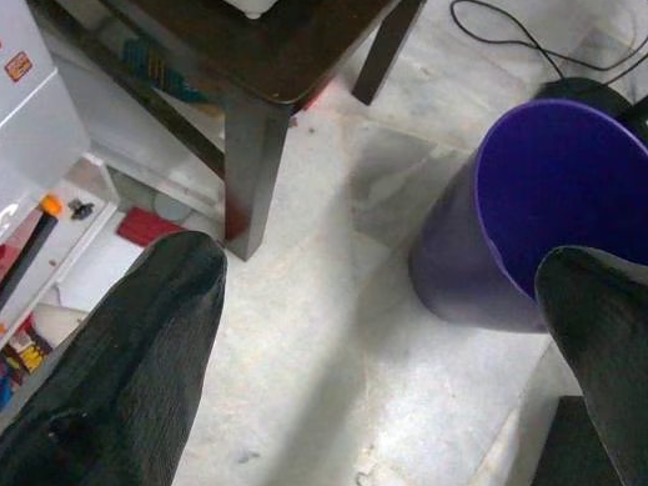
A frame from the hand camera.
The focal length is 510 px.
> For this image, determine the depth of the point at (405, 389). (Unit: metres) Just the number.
0.778
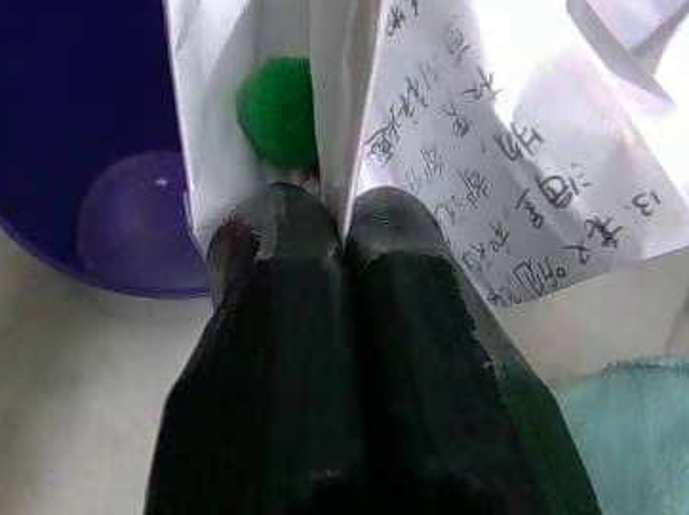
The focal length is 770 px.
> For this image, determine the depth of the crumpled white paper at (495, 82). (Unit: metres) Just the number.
0.112
